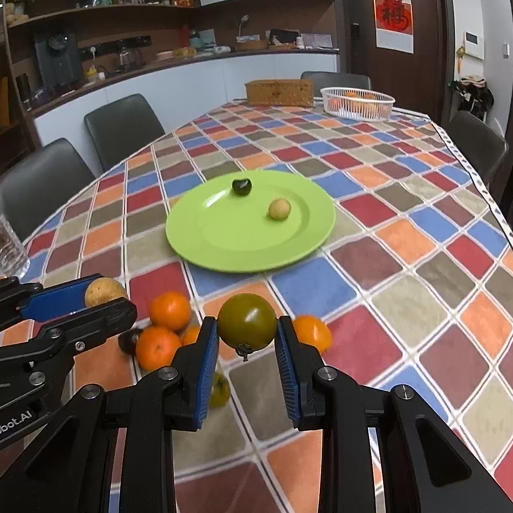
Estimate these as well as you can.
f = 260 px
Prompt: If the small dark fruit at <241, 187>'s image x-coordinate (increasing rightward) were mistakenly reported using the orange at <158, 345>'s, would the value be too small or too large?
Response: too small

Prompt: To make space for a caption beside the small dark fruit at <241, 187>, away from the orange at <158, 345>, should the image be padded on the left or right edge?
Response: right

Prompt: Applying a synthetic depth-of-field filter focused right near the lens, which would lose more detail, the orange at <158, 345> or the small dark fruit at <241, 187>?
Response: the small dark fruit

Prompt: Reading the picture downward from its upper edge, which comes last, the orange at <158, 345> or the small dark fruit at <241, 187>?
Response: the orange

